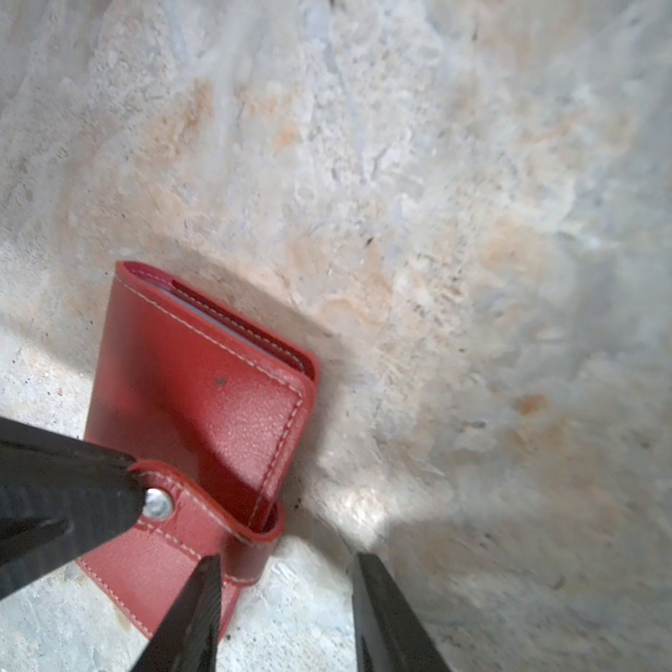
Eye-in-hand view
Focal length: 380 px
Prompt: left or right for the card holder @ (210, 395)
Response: left

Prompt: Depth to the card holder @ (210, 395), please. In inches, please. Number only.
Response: 3.9

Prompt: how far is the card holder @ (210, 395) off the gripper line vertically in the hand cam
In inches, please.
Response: 1.4 up

